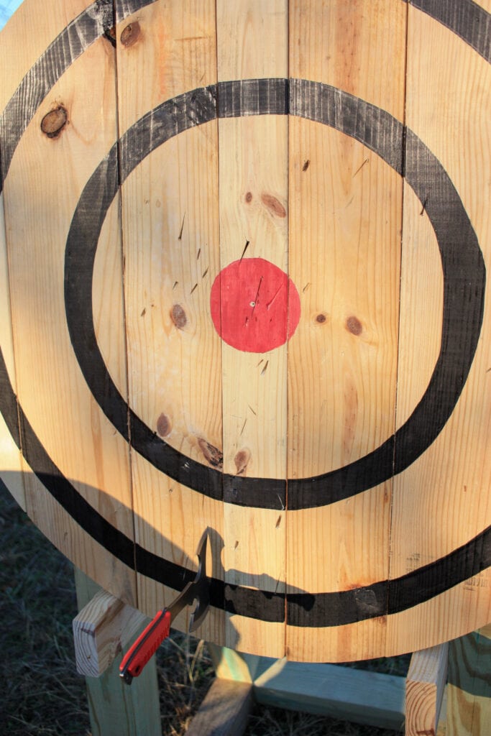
[request] Before the grasp: does the black painted ring at 448,241 fit within a 0.22 m grip aperture?
[reply] No.
[request] Tell me the width of the red paint circle at 254,305 in the real world. [m]
[reply] Approximately 0.11 m.
[request] distance from the red paint circle at 254,305 to the axe head at 200,587? [m]
[reply] Approximately 0.36 m.
[request] How far does the camera sit from the axe head at 200,587? [m]
[reply] Approximately 1.30 m.
[request] What distance separates the axe at 166,619 from the camera? [m]
[reply] Approximately 1.24 m.
[request] Could you tell me how long the axe head at 200,587 is in the real world? [m]
[reply] Approximately 0.13 m.
[request] Tell me the distance between the black painted ring at 448,241 and the axe at 166,619. [m]
[reply] Approximately 0.55 m.
